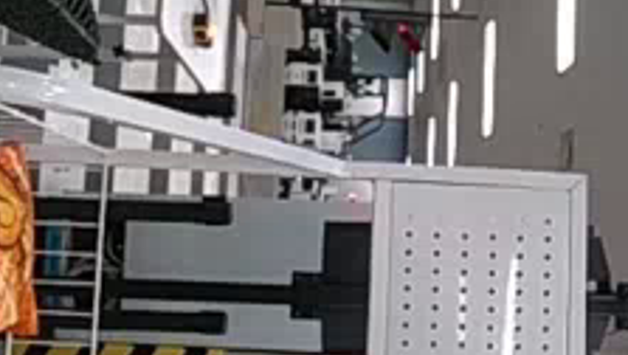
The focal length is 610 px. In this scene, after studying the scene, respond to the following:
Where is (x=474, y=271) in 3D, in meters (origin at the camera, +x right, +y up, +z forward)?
(0.144, -0.085, 0.537)

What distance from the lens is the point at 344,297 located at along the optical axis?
56.34 inches

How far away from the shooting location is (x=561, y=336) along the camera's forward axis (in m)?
0.528

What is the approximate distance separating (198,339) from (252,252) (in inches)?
14.70

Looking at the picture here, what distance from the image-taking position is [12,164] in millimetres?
489

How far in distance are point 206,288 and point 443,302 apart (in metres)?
1.005

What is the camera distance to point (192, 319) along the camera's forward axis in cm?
172.2

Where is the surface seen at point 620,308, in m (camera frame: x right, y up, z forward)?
(0.713, -0.304, 1.367)

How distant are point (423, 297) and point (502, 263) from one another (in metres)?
0.077

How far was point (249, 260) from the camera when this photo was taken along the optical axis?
2.237 m

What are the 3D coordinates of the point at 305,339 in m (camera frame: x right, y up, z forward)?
(-0.029, -0.588, 2.186)

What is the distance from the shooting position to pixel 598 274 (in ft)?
4.663

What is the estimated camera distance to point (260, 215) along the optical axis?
2275 millimetres

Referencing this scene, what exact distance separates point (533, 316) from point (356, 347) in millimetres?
1062

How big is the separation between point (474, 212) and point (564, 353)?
14.9 centimetres

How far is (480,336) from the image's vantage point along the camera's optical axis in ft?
1.740

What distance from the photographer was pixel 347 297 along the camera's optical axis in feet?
4.702
